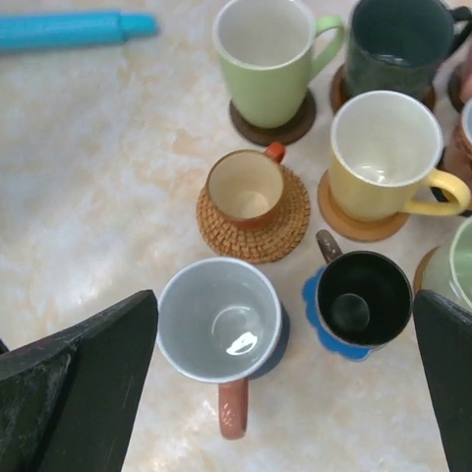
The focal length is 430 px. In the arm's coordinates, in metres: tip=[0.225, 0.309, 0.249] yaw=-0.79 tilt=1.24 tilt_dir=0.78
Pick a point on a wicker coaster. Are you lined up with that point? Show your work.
Wicker coaster: pixel (261, 246)
Going straight down, the gripper lands at: (289, 360)
Gap right in the picture ≈ -0.027 m
Gap up in the picture ≈ 0.100 m
Picture right, in the arm's axes = (cos(yaw), sin(yaw)) = (cos(-0.79), sin(-0.79)) = (0.704, -0.710)
Picture up, in the arm's axes = (-sin(yaw), cos(yaw)) = (0.710, 0.704)
Move = gap right · picture right + gap up · picture up = -0.027 · (0.704, -0.710) + 0.100 · (0.710, 0.704) = (0.052, 0.090) m
Target = tip + move = (0.225, 0.309) + (0.052, 0.090) = (0.277, 0.399) m
Distance to move = √(0.052² + 0.090²) = 0.104 m
Lined up (within 0.02 m)? 0.104 ≥ 0.02, so no
